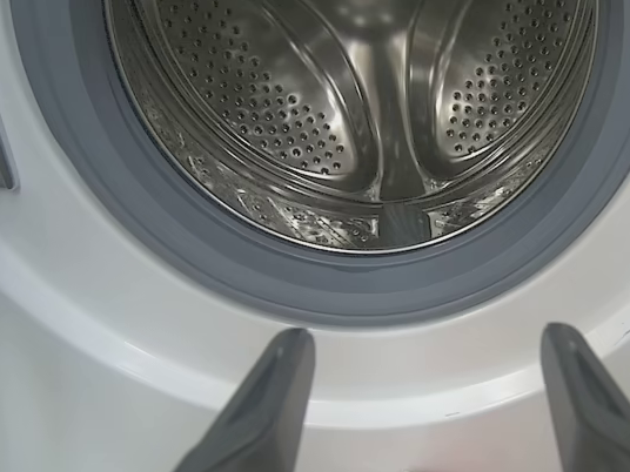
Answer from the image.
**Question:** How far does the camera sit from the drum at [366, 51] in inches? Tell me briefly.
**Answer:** It's about 25.9 in away.

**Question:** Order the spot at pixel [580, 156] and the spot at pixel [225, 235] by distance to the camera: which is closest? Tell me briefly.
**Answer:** Looks like the spot at pixel [580, 156].

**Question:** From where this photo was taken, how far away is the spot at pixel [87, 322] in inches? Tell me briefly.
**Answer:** About 15.8 in.

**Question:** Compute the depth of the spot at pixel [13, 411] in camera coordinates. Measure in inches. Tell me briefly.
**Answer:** 17.2 in or so.

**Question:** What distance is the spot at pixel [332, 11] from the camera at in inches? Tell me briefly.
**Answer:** The depth is 25.1 in.

